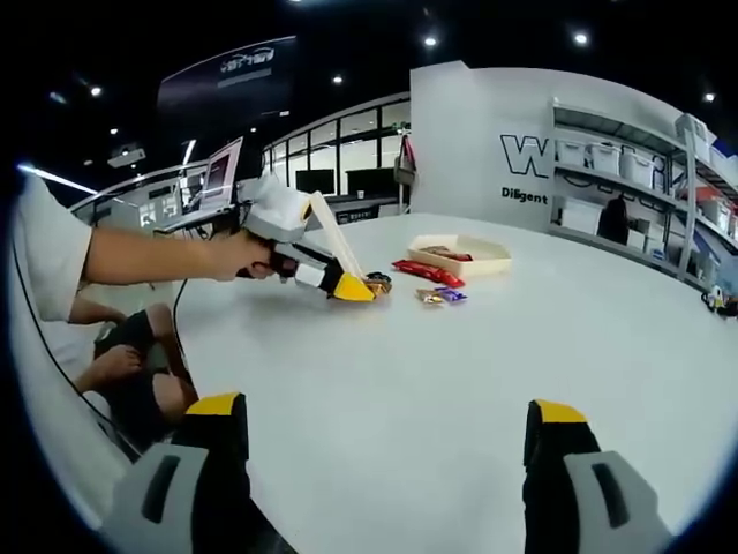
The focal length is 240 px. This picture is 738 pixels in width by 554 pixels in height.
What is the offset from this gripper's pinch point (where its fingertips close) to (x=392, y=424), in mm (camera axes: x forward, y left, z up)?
(22, 4, -36)

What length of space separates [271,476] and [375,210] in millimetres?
2605

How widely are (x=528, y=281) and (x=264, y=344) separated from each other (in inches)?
16.68

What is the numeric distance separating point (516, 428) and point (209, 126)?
3.422 feet

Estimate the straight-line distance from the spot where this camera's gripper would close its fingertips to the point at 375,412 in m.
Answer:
0.048

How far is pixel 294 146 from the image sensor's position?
4234mm

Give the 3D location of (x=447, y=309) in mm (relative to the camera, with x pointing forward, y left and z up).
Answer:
(298, -82, -24)

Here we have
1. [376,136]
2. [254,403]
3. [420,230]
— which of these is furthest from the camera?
[376,136]

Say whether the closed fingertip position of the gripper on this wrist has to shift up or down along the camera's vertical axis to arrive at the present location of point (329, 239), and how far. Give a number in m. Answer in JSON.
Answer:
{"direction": "up", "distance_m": 0.116}

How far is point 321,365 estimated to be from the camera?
0.679ft

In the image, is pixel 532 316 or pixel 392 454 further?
pixel 532 316

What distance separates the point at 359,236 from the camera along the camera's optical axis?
27.44 inches

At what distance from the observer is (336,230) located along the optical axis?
0.278 metres

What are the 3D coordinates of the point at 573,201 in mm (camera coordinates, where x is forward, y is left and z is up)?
(1525, -1658, 778)

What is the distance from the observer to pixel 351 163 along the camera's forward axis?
3.720 m

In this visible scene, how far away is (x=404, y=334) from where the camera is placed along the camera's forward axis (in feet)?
0.825

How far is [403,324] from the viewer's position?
26.8cm

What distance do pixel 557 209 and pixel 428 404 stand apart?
250.9 centimetres

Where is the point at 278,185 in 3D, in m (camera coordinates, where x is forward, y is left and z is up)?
(0.239, 0.118, 0.120)

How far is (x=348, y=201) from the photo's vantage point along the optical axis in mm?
2313

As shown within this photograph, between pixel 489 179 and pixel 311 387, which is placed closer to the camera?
pixel 311 387

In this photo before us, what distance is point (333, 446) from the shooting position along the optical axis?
13.2cm

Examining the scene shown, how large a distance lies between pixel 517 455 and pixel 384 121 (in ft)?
13.465

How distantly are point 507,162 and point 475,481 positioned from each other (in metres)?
2.832

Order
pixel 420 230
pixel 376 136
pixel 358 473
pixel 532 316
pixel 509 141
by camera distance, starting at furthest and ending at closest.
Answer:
pixel 376 136
pixel 509 141
pixel 420 230
pixel 532 316
pixel 358 473

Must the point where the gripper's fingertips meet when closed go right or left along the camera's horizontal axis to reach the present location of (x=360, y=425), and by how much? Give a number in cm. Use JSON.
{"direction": "left", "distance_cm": 2.7}

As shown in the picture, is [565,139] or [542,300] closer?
[542,300]
